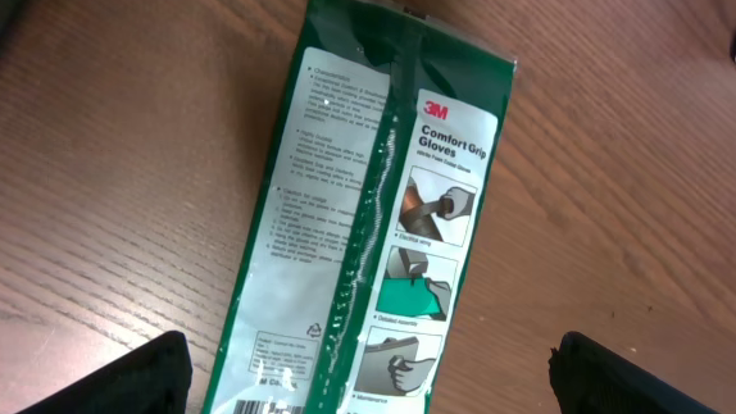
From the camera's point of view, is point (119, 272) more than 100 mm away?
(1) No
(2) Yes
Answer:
(2) Yes
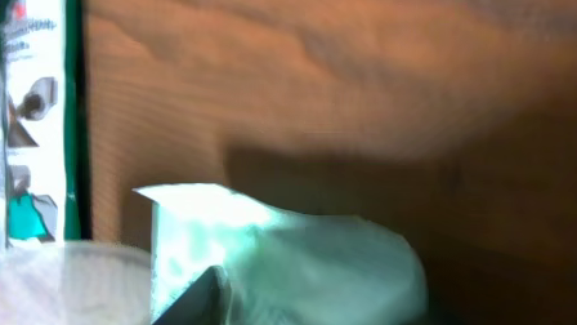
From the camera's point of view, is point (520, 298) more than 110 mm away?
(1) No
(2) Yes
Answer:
(1) No
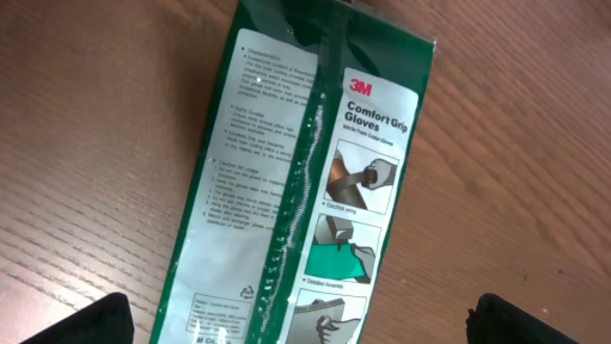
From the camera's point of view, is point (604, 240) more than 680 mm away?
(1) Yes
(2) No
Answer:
(2) No
